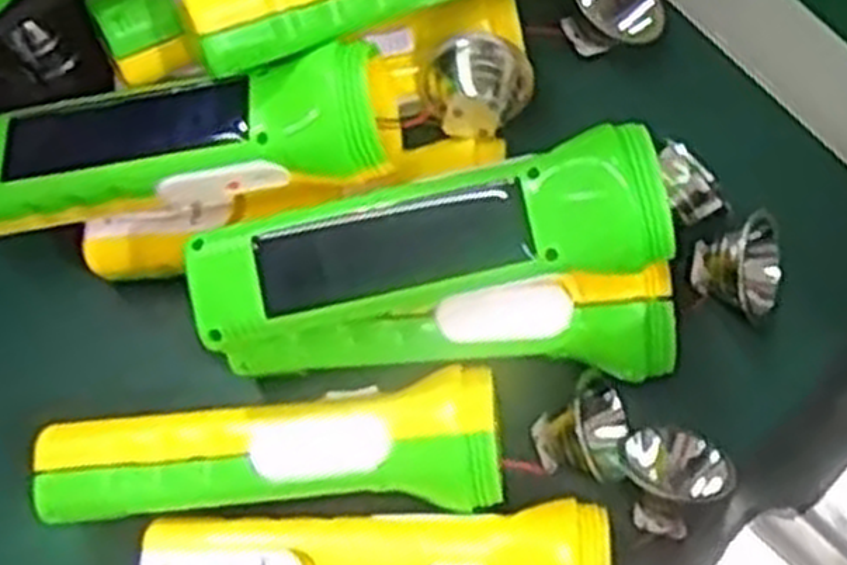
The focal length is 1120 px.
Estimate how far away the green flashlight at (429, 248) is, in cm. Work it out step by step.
Edge pixels: (200, 342), (674, 212)
Real span ~ 17.2 cm
Span in the image = sqrt((674 - 200)**2 + (342 - 212)**2) = 492 px
Depth = focal length * real span / span in the image = 1120 * 17.2 / 492 = 39.2 cm
